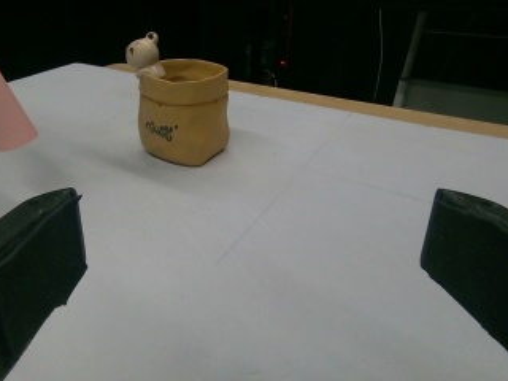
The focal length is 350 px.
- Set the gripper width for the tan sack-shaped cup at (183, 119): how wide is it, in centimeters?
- 8 cm wide.
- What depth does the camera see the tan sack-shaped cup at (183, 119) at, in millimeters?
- It's 285 mm away.
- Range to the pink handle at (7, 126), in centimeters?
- Looks like 23 cm.
